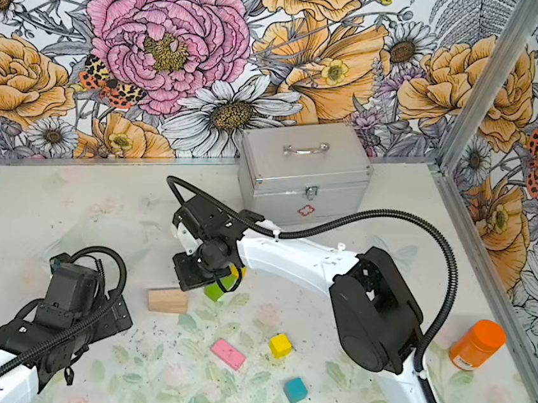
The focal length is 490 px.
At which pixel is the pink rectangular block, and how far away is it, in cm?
(234, 358), 90.6 cm
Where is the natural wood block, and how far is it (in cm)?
(157, 300), 94.9 cm
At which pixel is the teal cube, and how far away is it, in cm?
(295, 389), 86.8 cm
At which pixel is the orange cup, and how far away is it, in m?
(477, 345), 0.831 m
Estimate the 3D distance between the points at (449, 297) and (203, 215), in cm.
38.0
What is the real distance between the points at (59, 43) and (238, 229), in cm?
59.7
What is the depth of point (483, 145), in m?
1.13
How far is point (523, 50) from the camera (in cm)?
99.1
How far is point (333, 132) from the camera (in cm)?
108.1
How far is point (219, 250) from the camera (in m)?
0.74
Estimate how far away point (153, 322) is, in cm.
95.5
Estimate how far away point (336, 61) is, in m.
1.06
